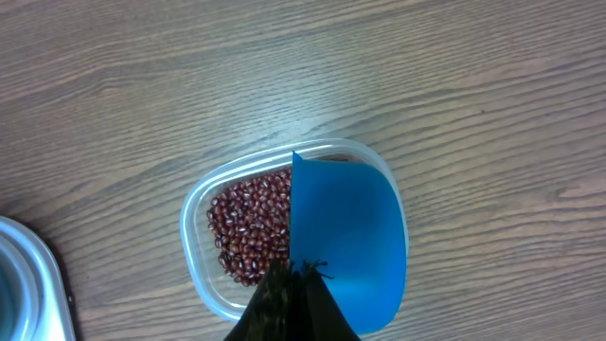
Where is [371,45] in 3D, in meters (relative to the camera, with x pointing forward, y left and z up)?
(0.290, -0.068, 0.117)

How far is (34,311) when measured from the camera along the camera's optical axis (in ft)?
0.866

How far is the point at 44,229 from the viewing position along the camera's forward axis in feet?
0.972

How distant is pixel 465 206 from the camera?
28.9 centimetres

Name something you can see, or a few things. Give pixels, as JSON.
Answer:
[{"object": "small blue scoop", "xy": [348, 237]}, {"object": "clear plastic tub", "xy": [196, 251]}]

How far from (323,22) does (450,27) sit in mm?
121

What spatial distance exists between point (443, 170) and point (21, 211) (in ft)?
1.343

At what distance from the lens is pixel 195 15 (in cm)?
29.3

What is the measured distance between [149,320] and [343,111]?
27.5 centimetres

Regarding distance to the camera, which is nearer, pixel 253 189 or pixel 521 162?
pixel 253 189

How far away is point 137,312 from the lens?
0.969 feet

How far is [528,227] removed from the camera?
11.36 inches

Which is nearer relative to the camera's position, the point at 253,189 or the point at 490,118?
the point at 253,189

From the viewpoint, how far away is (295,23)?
29.1 centimetres

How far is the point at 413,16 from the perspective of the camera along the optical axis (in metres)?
0.290

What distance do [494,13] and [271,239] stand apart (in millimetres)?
294

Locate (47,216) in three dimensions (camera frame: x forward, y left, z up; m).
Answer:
(0.296, 0.246, -0.046)
